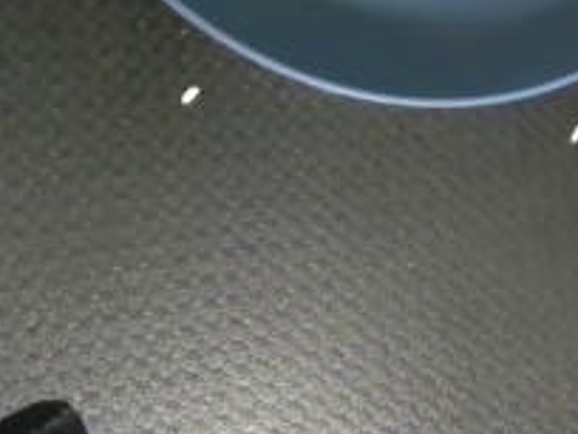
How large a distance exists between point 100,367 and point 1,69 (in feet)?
0.277

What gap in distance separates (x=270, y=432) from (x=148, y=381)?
1.46 inches

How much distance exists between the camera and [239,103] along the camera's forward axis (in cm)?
27.6

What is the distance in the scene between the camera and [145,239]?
276 mm

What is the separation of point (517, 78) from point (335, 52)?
0.161 ft

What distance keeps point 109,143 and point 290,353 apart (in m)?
0.078

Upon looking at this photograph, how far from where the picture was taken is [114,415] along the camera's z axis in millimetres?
279

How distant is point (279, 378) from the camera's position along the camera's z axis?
0.283 meters

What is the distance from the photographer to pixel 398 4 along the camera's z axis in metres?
0.274

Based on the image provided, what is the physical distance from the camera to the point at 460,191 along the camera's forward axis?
0.284m

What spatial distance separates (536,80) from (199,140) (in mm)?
98

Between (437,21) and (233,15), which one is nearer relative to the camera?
(233,15)

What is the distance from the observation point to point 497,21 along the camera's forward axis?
26.8cm

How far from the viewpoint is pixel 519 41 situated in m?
0.258

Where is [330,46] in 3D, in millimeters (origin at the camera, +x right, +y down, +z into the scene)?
(11, -46, 250)

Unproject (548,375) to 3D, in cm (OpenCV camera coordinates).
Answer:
(8.2, 5.1, 29.0)

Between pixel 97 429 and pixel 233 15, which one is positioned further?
pixel 97 429

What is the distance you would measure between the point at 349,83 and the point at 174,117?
0.205 feet

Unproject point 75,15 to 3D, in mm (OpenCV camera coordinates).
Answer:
(-56, -56, 269)

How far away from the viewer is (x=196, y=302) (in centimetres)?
27.9
